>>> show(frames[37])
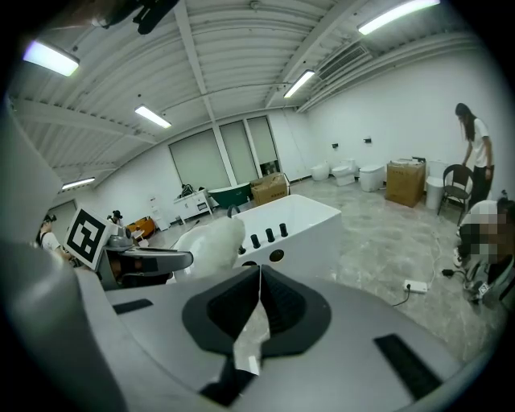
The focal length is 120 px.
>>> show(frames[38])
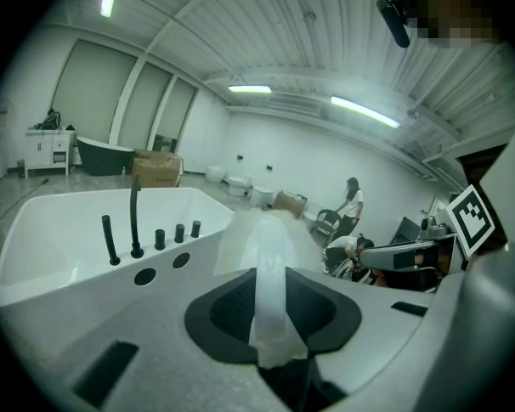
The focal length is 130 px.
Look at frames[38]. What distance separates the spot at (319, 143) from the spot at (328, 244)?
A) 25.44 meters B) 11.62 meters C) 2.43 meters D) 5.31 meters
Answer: C
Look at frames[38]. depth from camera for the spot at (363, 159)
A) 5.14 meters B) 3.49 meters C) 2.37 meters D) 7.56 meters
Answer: C
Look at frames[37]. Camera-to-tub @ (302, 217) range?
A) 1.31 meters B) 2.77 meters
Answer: A
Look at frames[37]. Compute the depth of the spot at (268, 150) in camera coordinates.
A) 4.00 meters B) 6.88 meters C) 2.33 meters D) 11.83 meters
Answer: A
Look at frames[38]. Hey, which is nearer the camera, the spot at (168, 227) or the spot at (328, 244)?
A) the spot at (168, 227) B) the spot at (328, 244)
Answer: A
